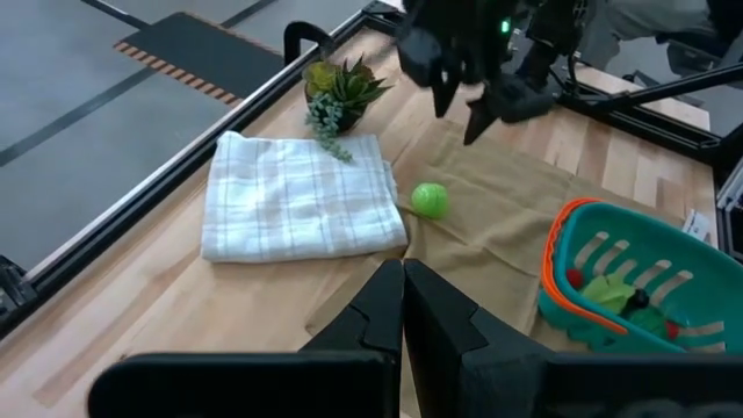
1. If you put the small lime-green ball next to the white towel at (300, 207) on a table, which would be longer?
white towel
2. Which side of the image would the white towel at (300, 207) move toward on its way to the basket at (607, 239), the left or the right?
right
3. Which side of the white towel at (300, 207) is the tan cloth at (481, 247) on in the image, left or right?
right
